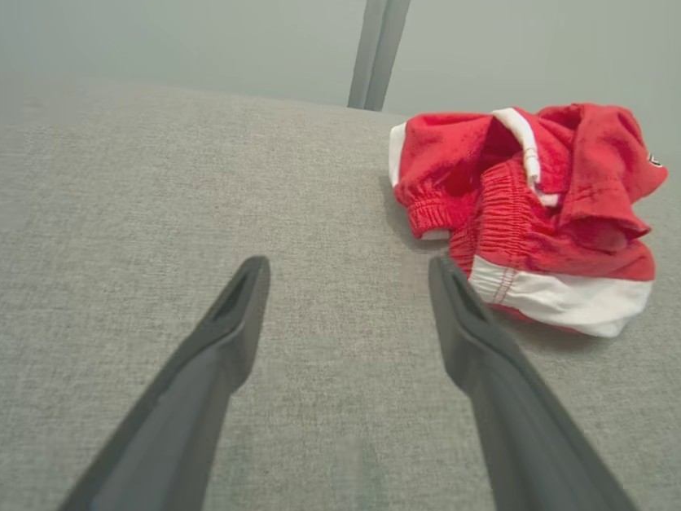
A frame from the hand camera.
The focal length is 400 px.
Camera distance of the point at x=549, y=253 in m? 0.181
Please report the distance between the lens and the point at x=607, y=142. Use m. 0.190
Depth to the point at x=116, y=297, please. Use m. 0.176
